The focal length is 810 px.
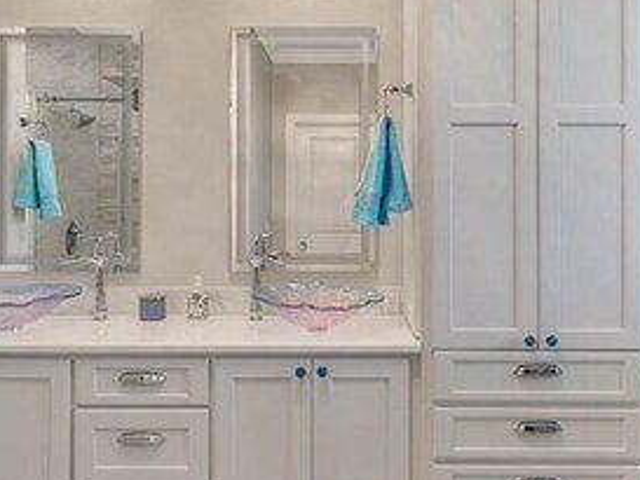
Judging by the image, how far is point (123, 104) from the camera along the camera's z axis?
3.22m

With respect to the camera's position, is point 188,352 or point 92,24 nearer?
point 188,352

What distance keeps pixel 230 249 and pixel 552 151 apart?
52.2 inches

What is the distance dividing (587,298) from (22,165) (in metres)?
2.20

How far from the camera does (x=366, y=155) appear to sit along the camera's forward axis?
315 centimetres

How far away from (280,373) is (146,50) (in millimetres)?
1437

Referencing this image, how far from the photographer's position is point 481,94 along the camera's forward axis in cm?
251

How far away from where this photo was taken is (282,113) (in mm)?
3176

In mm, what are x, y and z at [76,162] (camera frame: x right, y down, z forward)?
(-949, -306, 3234)

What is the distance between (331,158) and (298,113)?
0.22 meters

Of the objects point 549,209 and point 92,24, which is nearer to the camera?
point 549,209

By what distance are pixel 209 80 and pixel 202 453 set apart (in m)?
1.44

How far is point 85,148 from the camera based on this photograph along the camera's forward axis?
10.6ft

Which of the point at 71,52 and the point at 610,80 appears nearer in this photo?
the point at 610,80

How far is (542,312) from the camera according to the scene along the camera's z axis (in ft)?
8.29

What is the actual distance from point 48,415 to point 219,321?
68cm

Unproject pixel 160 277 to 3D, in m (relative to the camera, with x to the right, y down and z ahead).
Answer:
(-0.62, 0.15, 3.24)

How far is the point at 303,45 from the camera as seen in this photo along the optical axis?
3.16 metres

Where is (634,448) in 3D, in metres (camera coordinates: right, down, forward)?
(1.00, 0.66, 2.53)

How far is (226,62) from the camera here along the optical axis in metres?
3.21

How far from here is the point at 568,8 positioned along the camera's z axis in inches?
98.4
